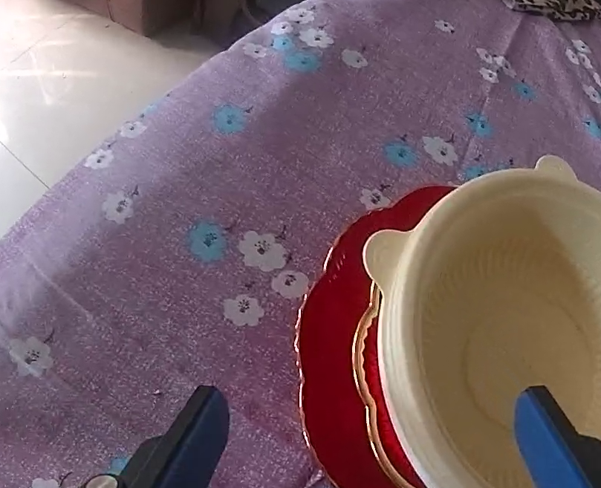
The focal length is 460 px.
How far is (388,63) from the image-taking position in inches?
13.21

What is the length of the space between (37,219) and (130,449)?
0.14 m

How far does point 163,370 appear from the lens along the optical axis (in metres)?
0.22

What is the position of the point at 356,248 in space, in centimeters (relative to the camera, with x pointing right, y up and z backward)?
(2.6, -0.2, -21.3)

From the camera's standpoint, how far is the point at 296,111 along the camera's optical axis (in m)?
0.30

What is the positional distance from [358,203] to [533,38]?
1.066ft

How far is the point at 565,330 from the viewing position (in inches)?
7.21

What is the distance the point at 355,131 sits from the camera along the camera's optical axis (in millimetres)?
302

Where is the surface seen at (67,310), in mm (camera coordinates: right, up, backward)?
(-124, -32, -218)

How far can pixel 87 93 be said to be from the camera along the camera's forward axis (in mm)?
1249

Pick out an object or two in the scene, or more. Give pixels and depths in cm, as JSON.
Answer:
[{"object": "purple flowered tablecloth", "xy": [169, 185], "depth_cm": 25.8}, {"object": "cream bowl", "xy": [541, 348], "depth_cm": 17.8}]

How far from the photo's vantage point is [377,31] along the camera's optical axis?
0.35m

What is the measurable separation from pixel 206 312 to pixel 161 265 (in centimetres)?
3.5

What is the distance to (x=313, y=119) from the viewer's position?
0.977ft

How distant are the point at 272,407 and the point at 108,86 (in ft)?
4.37

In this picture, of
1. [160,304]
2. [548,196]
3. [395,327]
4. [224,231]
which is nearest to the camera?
[395,327]

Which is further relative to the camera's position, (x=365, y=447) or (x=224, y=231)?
(x=224, y=231)

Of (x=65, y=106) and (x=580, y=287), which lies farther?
(x=65, y=106)
